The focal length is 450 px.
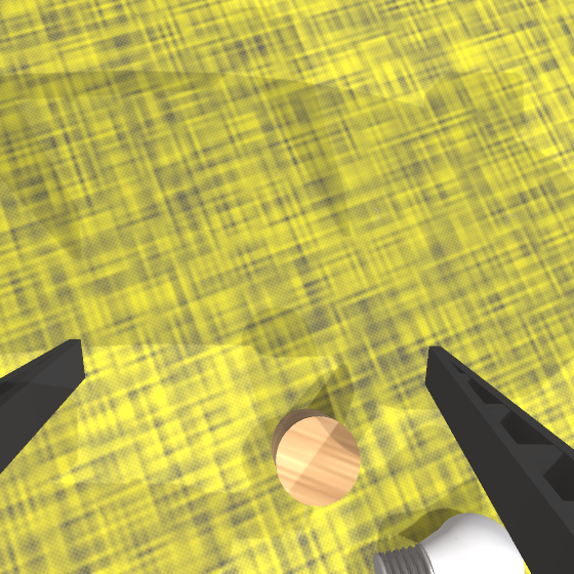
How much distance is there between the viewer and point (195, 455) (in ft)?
0.567

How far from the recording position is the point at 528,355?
0.630 feet

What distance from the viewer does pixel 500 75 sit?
0.215 m

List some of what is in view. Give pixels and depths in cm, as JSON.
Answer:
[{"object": "bulb", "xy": [456, 550], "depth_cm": 15.3}, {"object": "cylinder", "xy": [315, 457], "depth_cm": 14.8}]

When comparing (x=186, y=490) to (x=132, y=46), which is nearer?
(x=186, y=490)

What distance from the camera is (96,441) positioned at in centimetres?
17.1

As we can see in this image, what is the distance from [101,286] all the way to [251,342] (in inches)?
2.53

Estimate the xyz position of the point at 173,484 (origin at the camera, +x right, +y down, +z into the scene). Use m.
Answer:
(-0.043, 0.075, 0.170)

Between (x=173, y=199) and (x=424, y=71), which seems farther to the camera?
(x=424, y=71)

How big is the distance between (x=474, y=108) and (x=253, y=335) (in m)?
0.148

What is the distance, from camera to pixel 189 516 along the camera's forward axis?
169 mm

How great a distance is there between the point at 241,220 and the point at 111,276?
58 millimetres

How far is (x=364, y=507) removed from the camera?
175 millimetres

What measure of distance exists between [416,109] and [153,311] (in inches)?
5.86

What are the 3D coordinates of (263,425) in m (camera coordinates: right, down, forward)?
(-0.009, 0.055, 0.177)

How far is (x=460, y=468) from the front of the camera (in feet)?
0.594

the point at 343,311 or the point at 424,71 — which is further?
the point at 424,71

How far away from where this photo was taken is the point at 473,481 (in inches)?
7.11
